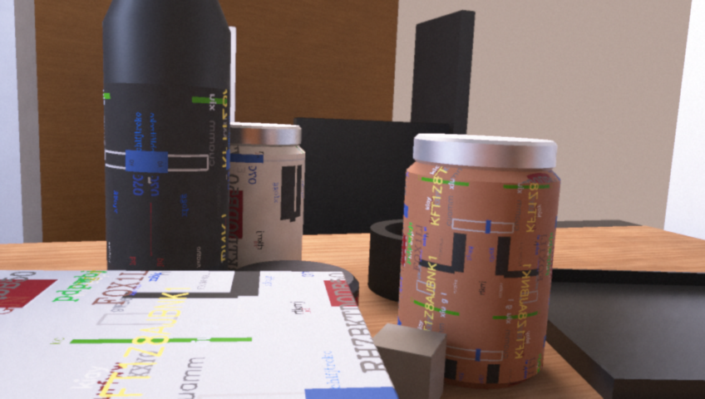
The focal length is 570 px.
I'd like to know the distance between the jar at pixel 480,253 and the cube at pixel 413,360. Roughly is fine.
62 mm
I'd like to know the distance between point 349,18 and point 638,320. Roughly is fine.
4932 mm
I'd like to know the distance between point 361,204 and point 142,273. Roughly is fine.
1768 mm
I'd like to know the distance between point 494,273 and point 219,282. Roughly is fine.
132 mm
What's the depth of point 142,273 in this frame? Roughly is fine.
260 mm
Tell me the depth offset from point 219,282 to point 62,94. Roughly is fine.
2944 mm
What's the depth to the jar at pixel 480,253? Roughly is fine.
281 mm
